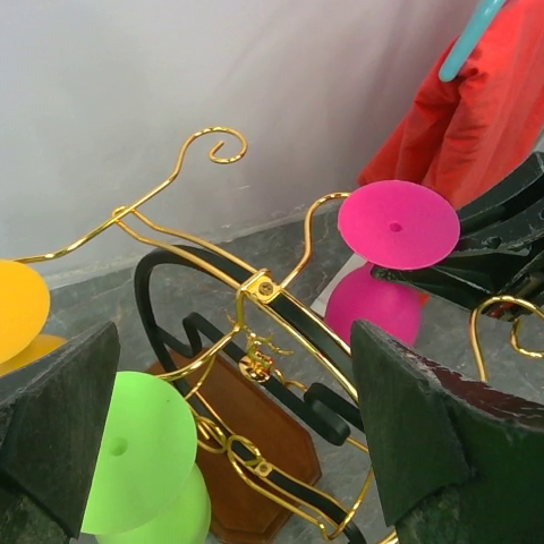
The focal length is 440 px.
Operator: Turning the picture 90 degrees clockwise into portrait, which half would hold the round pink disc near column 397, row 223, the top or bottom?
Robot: bottom
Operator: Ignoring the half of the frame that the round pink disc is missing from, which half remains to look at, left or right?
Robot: right
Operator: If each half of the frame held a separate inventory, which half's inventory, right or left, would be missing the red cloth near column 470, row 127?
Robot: left
